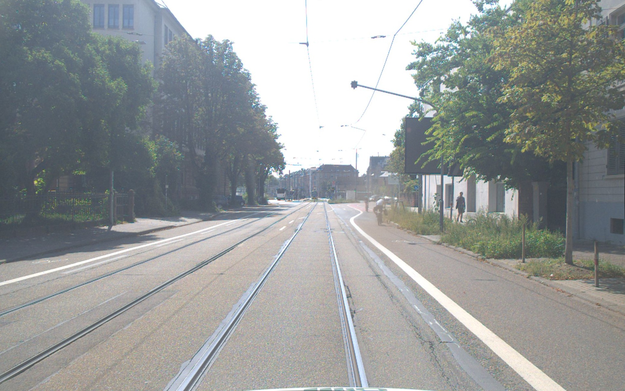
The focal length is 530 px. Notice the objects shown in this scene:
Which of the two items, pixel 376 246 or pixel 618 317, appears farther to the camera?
pixel 376 246

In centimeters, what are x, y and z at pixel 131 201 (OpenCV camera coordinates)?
(-1046, 50, 2948)

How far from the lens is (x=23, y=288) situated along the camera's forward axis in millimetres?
8966

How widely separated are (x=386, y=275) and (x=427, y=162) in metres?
20.4

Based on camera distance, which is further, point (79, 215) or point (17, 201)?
point (79, 215)

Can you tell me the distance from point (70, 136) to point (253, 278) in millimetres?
12041

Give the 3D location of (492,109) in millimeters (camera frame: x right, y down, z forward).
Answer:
(6601, -2960, 19869)

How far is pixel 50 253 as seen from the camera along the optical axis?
50.7 feet

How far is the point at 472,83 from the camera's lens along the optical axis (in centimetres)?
2381

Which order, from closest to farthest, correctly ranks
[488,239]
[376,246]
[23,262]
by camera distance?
[23,262] < [488,239] < [376,246]

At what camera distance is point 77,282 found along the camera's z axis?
31.3ft

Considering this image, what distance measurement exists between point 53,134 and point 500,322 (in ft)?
54.1

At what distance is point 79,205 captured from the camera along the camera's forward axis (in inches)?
1065

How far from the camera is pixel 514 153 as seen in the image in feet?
63.9

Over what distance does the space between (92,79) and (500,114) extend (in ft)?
52.5

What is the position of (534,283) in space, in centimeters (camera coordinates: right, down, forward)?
(410, 164, 993)

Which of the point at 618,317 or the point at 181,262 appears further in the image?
the point at 181,262

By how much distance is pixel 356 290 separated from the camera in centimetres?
882

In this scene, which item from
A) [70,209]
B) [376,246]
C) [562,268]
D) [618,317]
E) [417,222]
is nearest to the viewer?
[618,317]

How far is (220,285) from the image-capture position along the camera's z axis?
29.7 feet

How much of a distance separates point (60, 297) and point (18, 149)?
12.3 m

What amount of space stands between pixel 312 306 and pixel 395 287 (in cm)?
222

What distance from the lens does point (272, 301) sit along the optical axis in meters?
7.78
